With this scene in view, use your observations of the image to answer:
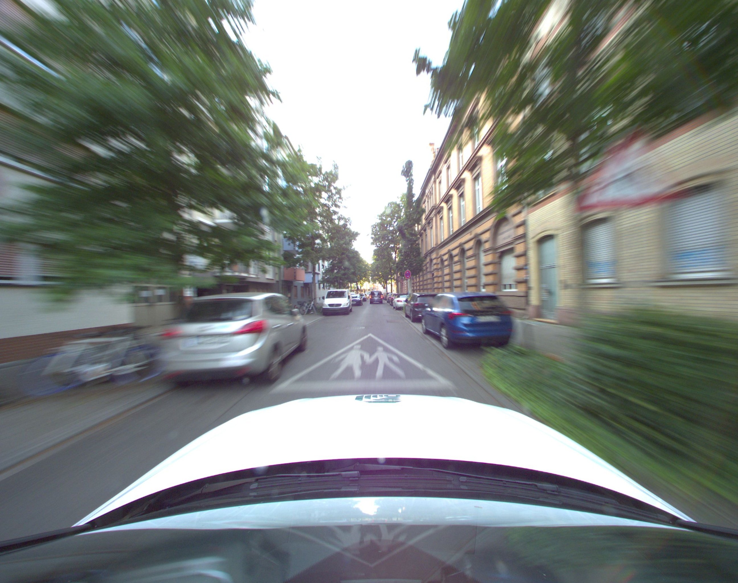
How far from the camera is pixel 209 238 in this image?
22.5 feet

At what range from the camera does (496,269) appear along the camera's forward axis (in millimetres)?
15359

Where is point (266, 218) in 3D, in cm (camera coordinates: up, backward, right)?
(159, -622, -244)

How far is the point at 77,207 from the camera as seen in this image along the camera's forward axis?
18.5 feet

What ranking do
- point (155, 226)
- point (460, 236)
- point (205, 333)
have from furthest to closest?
point (460, 236) > point (155, 226) > point (205, 333)

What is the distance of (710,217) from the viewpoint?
18.1ft

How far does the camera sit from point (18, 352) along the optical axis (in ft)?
21.2

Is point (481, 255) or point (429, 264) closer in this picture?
point (481, 255)

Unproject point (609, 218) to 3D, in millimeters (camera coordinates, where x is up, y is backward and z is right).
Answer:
(1960, -7710, 6576)

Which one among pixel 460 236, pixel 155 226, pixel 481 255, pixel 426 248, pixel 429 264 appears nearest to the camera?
pixel 155 226

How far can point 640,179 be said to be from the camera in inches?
107

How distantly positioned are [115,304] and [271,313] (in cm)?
221

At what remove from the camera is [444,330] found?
727cm

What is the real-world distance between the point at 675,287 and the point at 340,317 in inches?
560

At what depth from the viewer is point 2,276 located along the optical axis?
6211mm

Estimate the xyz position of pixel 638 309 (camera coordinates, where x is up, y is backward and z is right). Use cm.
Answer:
(-48, -690, 660)

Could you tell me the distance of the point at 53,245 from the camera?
448 cm

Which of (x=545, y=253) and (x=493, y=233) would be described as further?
(x=493, y=233)

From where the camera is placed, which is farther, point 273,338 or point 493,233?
point 493,233

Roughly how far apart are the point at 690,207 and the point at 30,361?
15.2m

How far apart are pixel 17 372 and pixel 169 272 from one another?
424cm

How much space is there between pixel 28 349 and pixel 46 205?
146 inches

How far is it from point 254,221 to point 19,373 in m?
5.33
